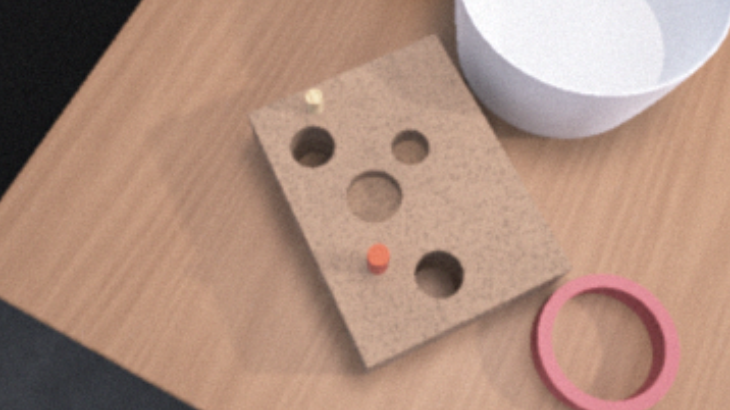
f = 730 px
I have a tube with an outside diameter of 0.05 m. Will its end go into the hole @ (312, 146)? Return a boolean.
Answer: False
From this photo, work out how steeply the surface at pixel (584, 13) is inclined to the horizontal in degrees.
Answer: ~0 deg
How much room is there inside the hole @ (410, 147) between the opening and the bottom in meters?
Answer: ~0.02 m
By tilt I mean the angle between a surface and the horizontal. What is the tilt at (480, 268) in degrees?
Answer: ~0 deg
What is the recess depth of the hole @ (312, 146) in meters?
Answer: ~0.05 m
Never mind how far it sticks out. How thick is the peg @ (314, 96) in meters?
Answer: ~0.01 m
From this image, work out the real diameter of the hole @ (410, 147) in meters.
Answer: ~0.03 m
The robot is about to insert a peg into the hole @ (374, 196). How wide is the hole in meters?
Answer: ~0.04 m
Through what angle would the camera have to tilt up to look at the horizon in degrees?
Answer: ~72 deg
